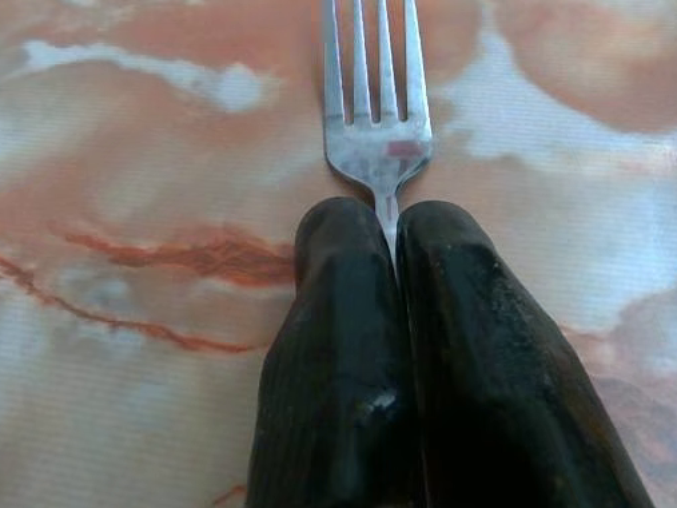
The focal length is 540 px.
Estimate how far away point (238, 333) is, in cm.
10.4
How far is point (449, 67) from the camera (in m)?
0.136
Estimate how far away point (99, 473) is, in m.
0.093
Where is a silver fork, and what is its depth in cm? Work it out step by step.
Position in the image: (381, 154)
Opposite edges: (323, 120), (427, 114)
Size in the image = sqrt((427 - 323)^2 + (120 - 114)^2) = 104 px
Real size ≈ 2.5 cm
Depth = focal length * real size / size in the image = 540 * 2.5 / 104 = 13.0 cm
